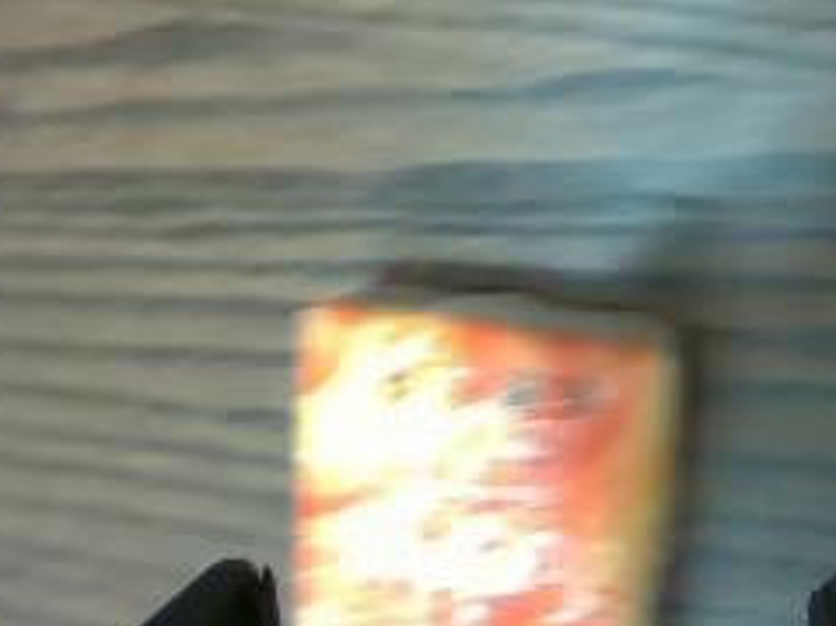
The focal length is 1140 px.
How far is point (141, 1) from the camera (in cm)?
19.2
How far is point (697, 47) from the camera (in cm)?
16.7
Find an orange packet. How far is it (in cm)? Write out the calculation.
Position in the image: (487, 403)
Endpoints: (298, 551), (658, 578)
Apparent size = √((658 - 298)² + (578 - 551)²) = 361 px
True size ≈ 5.1 cm
Depth = focal length × true size / apparent size = 1140 × 5.1 / 361 = 16.1 cm
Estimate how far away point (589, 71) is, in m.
0.172
